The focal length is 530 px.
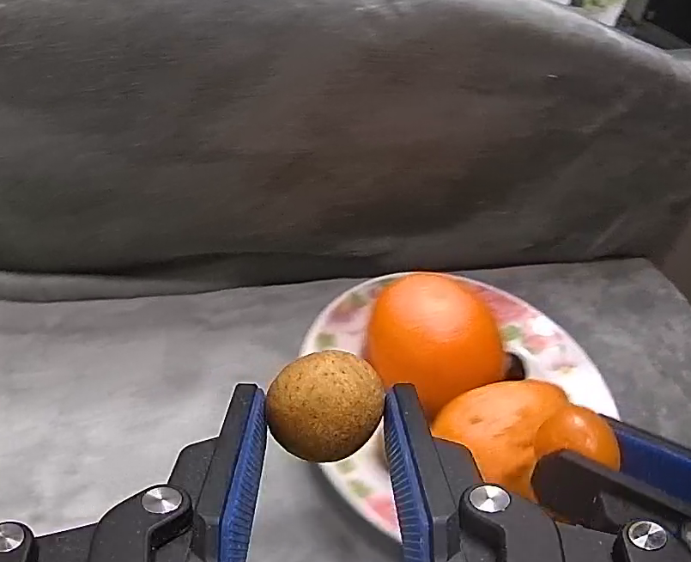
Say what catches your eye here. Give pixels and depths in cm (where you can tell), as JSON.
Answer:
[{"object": "grey blanket", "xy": [165, 106], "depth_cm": 21.6}, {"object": "sofa beneath dark windows", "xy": [221, 94]}]

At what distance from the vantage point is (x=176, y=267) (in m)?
0.295

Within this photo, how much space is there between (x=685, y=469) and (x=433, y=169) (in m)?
0.223

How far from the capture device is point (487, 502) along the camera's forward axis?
79 millimetres

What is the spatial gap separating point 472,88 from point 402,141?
52 mm

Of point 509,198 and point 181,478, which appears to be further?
point 509,198

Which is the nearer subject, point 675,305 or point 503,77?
point 503,77

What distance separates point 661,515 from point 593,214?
343 mm

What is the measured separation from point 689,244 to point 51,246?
65.5cm

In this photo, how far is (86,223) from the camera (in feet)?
0.808

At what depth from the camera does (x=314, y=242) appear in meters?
0.312

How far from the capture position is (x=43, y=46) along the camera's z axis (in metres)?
0.176

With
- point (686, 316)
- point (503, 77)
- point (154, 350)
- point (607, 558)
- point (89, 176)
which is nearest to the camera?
point (607, 558)

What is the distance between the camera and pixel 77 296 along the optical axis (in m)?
0.273

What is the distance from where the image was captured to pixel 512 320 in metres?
0.316

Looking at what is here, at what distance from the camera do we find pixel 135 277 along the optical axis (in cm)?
29.1

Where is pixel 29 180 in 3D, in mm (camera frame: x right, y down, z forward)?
(-150, -47, 216)

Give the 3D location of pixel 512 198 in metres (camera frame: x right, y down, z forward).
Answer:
(0.120, -0.058, 0.363)
